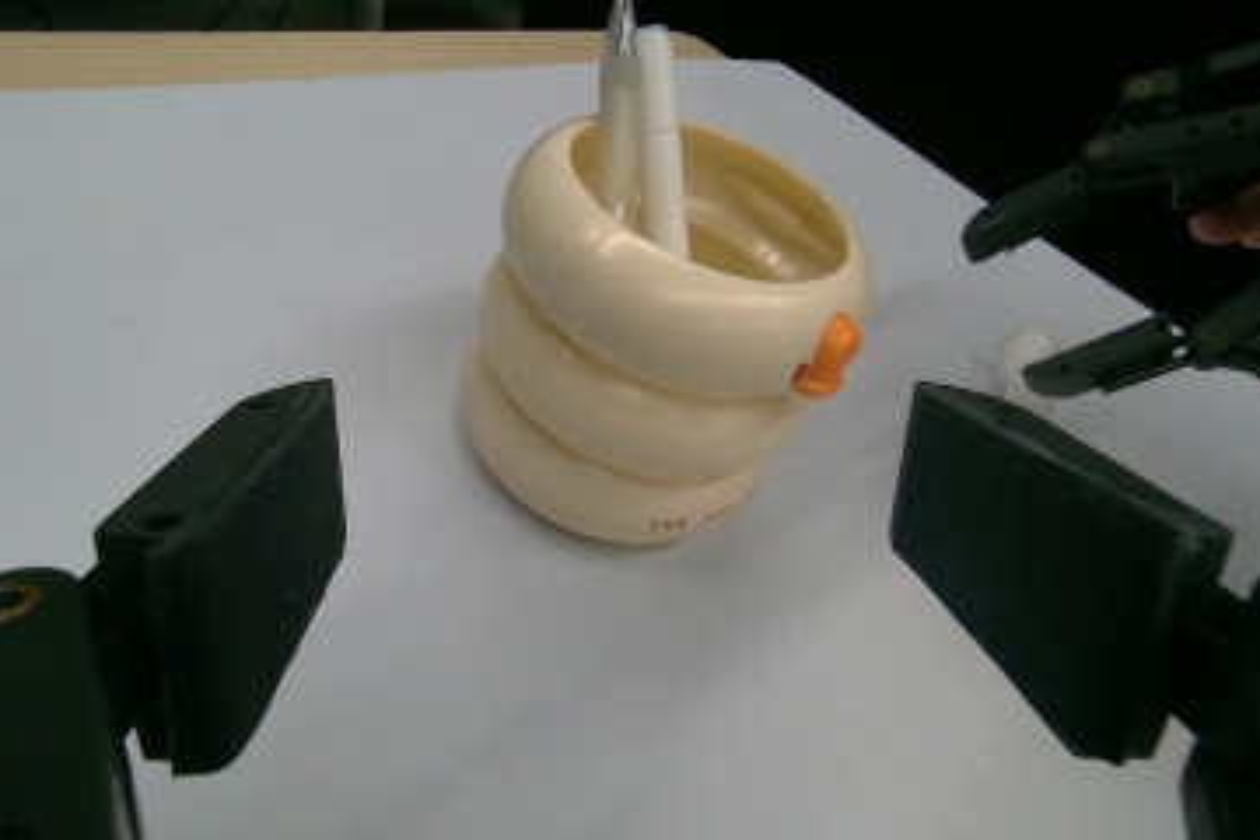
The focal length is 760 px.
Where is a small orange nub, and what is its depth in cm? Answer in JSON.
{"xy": [820, 376], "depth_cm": 18.4}
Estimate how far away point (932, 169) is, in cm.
52.9
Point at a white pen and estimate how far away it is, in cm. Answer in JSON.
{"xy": [659, 162], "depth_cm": 21.3}
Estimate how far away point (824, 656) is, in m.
0.23
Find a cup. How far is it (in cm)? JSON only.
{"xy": [656, 358], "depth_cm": 17.8}
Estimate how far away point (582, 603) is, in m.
0.22
